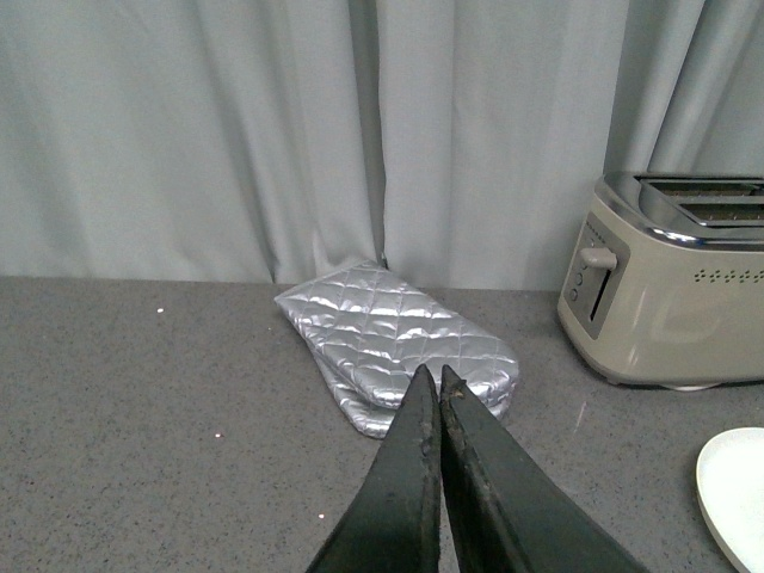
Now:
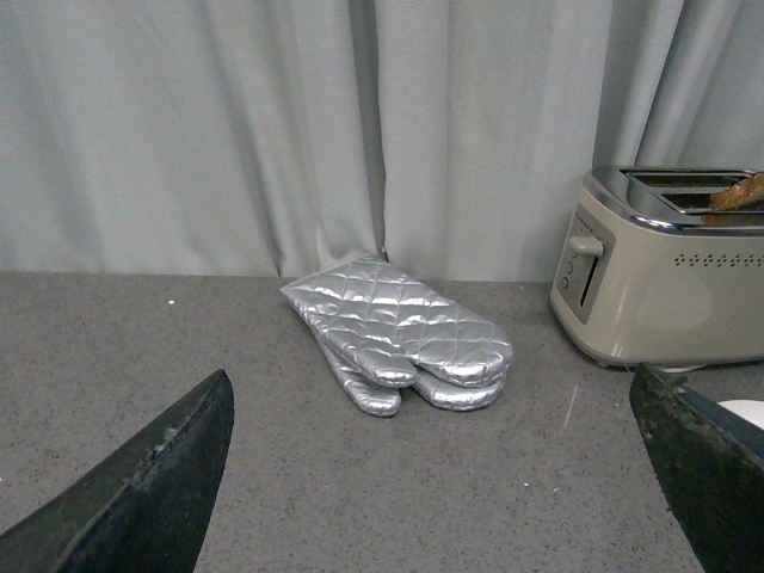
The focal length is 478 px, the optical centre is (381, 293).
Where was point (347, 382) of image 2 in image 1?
[344, 401]
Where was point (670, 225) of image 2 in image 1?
[688, 238]
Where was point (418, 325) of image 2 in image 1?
[419, 339]
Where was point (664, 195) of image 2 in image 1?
[682, 204]
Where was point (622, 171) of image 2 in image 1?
[636, 177]
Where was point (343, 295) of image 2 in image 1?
[340, 305]
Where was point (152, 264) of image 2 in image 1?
[141, 269]
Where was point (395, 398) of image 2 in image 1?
[394, 419]
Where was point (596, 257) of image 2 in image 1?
[608, 270]
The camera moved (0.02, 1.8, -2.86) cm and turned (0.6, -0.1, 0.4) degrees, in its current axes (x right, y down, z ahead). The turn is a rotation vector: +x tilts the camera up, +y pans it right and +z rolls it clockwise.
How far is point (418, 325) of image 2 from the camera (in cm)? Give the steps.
In image 1: (419, 339)
Lens distortion: small
Corrected for the turn = (419, 339) rotated by (-0.6, 0.1, -0.4) degrees = (420, 344)
Parallax in y = 344 − 325 = 19 px
Pixels from centre = 344 − 293 = 51 px
Depth = (focal length × move down − pixels from centre × move ahead) ÷ parallax = (478 × 1.8 − 51 × (-2.86)) ÷ 19 = (860.4 − (-145.86)) ÷ 19 = 1006.26 ÷ 19 = 53.0 cm
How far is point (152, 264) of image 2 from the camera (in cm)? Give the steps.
In image 1: (141, 269)
Lens distortion: small
Corrected for the turn = (141, 269) rotated by (-0.6, 0.1, -0.4) degrees = (142, 276)
Parallax in y = 276 − 264 = 12 px
Pixels from centre = 276 − 293 = -17 px
Depth = (focal length × move down − pixels from centre × move ahead) ÷ parallax = (478 × 1.8 − (-17) × (-2.86)) ÷ 12 = (860.4 − 48.62) ÷ 12 = 811.78 ÷ 12 = 67.6 cm
